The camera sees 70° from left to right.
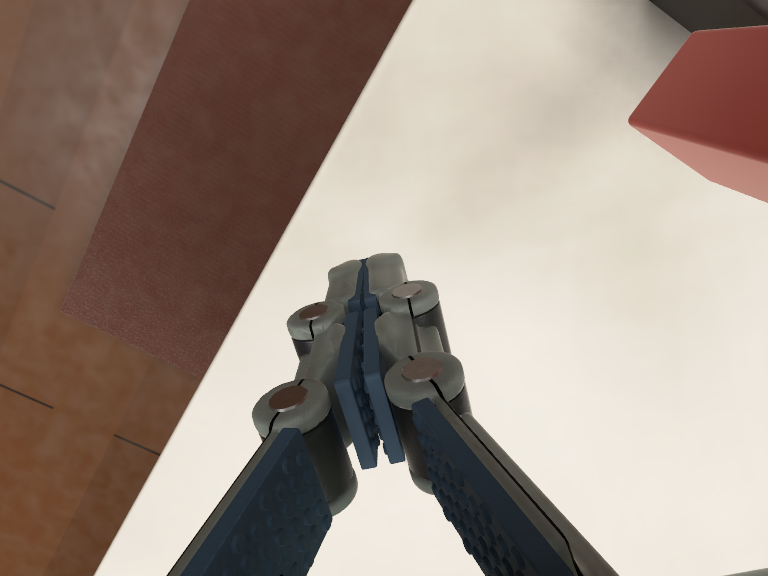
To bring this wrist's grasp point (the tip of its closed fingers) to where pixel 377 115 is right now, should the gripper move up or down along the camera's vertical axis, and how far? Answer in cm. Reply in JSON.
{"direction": "up", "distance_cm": 7.5}

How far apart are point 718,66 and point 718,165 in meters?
0.024

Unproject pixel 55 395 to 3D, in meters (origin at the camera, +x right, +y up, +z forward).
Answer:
(-0.720, -0.235, 1.207)

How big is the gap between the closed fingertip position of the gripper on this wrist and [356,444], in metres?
0.056

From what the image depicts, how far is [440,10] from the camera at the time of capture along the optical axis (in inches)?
7.87

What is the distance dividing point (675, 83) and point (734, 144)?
43mm

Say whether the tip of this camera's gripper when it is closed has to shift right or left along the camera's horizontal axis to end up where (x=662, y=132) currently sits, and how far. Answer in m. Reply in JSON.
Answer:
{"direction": "right", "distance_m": 0.077}

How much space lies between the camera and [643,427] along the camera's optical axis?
272mm

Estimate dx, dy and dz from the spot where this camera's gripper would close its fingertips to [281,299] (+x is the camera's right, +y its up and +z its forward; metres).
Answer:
(-0.042, 0.003, 0.074)

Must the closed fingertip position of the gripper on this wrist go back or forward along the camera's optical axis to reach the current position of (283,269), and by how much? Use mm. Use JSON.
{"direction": "forward", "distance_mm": 69}

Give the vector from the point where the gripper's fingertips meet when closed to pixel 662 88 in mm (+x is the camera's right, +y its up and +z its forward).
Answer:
(82, 64, -15)

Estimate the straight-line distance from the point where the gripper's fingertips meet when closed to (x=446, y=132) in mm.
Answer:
88

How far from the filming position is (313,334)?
14.2 cm

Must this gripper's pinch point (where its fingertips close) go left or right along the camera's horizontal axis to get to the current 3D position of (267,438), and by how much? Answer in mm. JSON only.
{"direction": "left", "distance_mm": 18}

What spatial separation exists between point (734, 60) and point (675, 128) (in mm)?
19

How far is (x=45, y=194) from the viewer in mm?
1033

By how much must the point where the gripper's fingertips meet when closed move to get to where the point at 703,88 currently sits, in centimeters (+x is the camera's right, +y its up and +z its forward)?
(8.3, 5.7, -3.4)

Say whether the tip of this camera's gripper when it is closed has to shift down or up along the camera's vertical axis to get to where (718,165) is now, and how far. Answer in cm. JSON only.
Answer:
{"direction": "up", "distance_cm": 3.9}

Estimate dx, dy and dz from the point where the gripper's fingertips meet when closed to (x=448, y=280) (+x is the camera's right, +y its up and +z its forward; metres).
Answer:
(0.032, 0.011, 0.071)

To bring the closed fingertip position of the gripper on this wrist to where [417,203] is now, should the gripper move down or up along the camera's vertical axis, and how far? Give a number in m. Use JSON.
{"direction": "up", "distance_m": 0.043}
